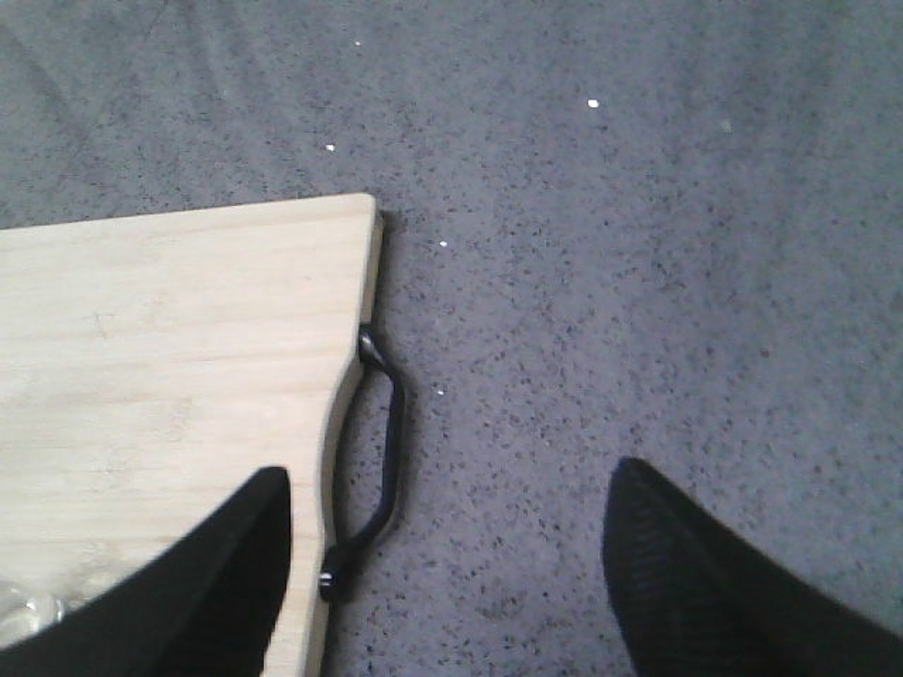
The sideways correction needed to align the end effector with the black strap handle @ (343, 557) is 3.8 centimetres to the left.
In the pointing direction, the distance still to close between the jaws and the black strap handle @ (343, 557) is 9.6 centimetres.
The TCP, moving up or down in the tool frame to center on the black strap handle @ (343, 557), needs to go 8.7 centimetres down.
